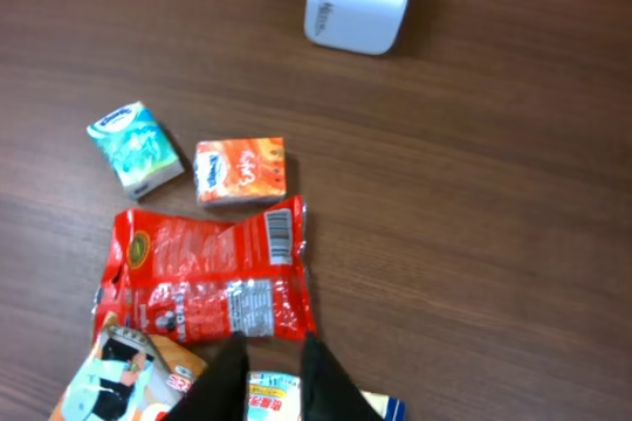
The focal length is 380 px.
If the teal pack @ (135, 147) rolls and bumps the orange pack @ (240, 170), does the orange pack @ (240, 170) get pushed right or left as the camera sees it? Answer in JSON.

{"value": "right"}

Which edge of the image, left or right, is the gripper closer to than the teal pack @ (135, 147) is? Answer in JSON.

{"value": "right"}

